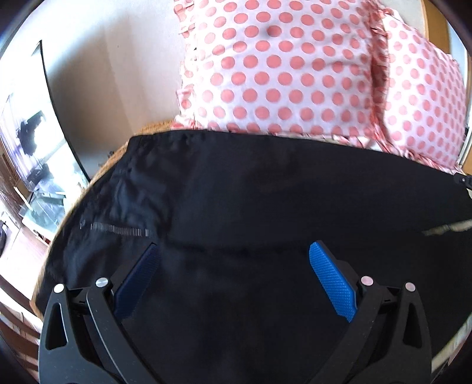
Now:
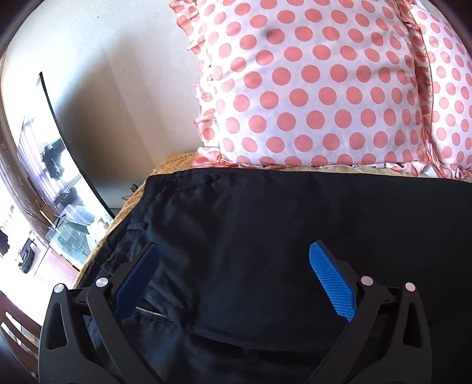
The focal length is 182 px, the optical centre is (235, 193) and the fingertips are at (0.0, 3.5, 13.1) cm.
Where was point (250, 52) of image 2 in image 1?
[229, 41]
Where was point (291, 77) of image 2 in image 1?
[258, 63]
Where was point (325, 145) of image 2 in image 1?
[279, 116]
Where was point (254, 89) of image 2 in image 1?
[228, 69]
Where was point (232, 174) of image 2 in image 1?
[204, 133]
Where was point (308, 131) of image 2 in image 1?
[266, 104]
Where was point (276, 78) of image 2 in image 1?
[246, 63]
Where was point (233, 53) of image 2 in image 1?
[216, 41]
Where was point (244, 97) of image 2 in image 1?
[220, 75]
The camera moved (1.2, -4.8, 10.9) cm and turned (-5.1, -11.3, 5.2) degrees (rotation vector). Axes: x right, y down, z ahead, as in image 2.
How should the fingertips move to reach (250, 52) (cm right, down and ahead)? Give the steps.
Match in image 1: (229, 41)
Lens distortion: too large to triangulate
Depth by eye ~ 20.8 cm
Right of the camera ~ 2.2 cm
Down from the camera ~ -20.8 cm
From the fingertips = (right, down, depth) - fingertips = (2.2, -20.8, 20.8) - (0.0, 3.5, 13.1) = (2.2, -24.3, 7.7) cm
Would closing now pinch that exact spot? no
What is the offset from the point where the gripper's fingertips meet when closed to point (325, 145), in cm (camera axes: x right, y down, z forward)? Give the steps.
Match in image 1: (279, 116)
Lens distortion: too large to triangulate
Depth by eye ~ 24.6 cm
Right of the camera ~ 13.7 cm
Down from the camera ~ -7.2 cm
From the fingertips = (right, down, depth) - fingertips = (13.7, -7.2, 24.6) - (0.0, 3.5, 13.1) = (13.7, -10.7, 11.5) cm
Would closing now pinch that exact spot? no
